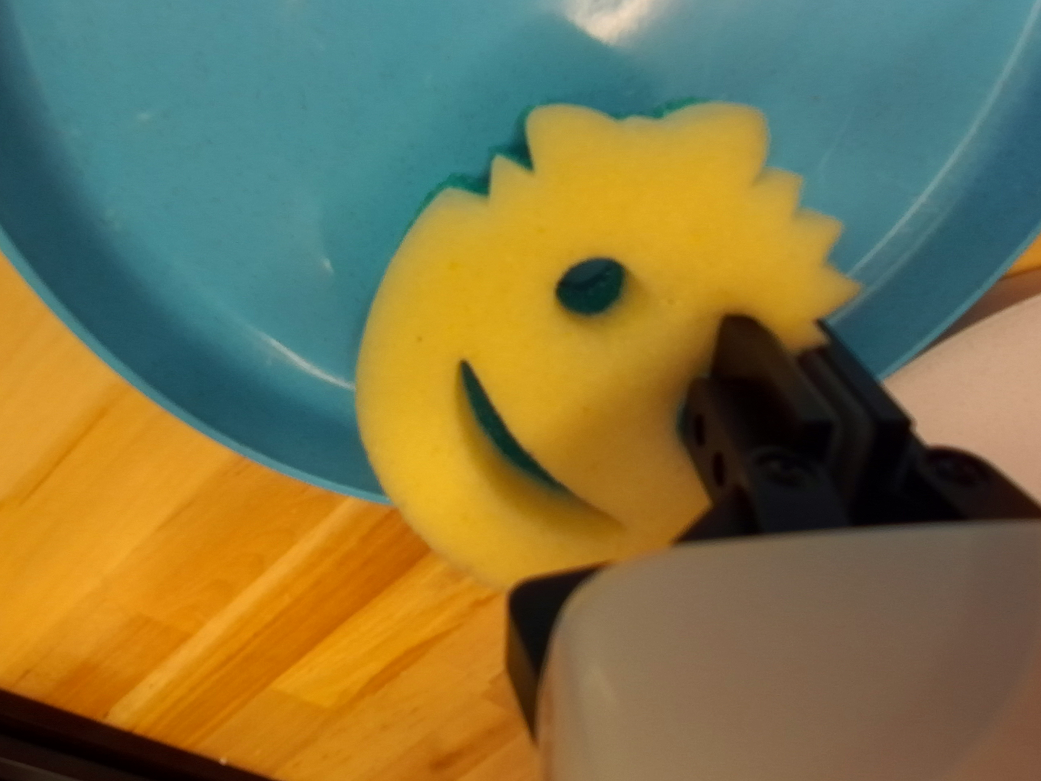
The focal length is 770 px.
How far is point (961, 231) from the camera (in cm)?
19.9
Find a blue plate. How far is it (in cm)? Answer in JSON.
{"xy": [199, 147], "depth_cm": 15.5}
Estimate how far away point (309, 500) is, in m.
0.216
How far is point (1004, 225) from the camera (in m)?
0.192
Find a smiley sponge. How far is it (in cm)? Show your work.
Pixel: (536, 248)
Edges: (434, 547), (738, 105)
Span in the image = sqrt((738 - 434)^2 + (547 - 105)^2) = 536 px
True span: about 10.2 cm
Depth = focal length * true span / span in the image = 770 * 10.2 / 536 = 14.7 cm
